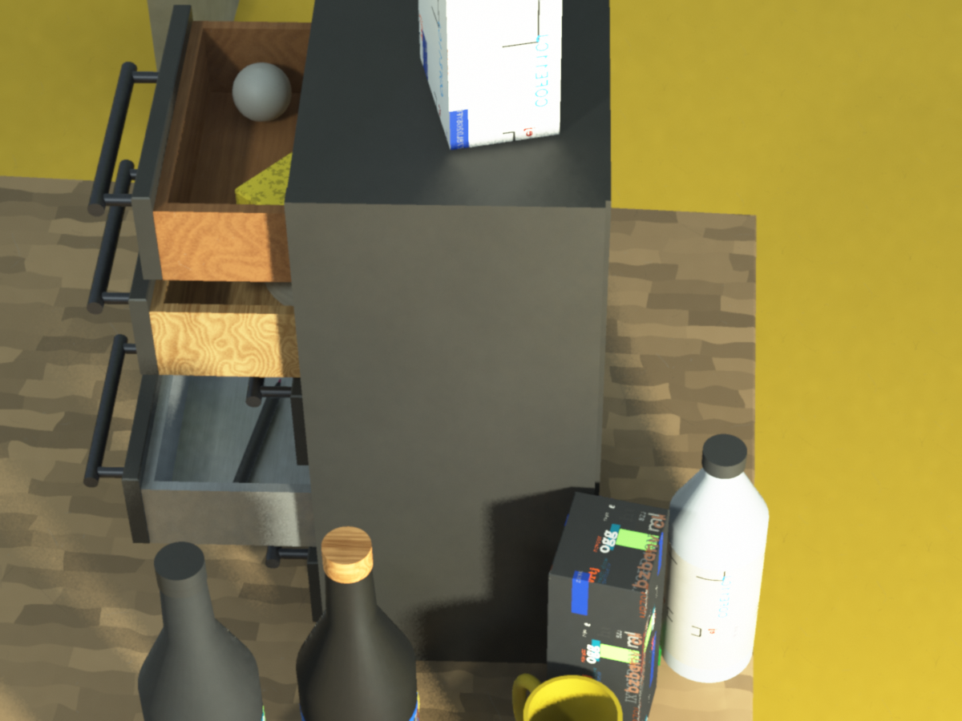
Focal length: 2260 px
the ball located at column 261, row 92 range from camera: 1.51 metres
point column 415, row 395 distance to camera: 1.47 metres
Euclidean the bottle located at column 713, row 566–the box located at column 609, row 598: 0.12 metres
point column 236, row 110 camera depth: 1.55 metres
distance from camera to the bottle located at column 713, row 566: 1.56 metres
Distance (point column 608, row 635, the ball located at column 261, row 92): 0.43 metres
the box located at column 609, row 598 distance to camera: 1.47 metres
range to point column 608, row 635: 1.50 metres
